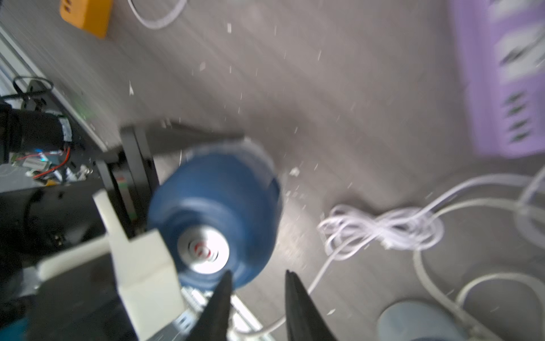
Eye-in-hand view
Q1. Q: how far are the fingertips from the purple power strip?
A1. 255 millimetres.

